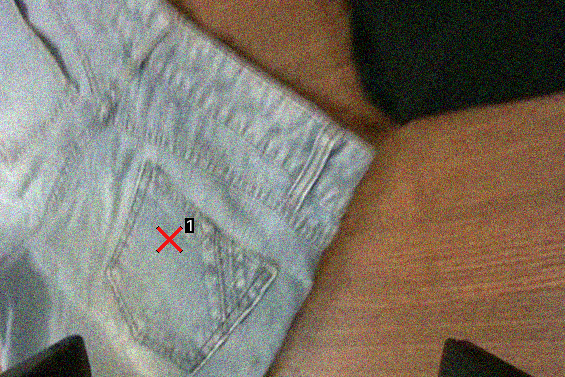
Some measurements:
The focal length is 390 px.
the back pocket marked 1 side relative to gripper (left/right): left
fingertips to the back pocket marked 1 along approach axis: 19.4cm
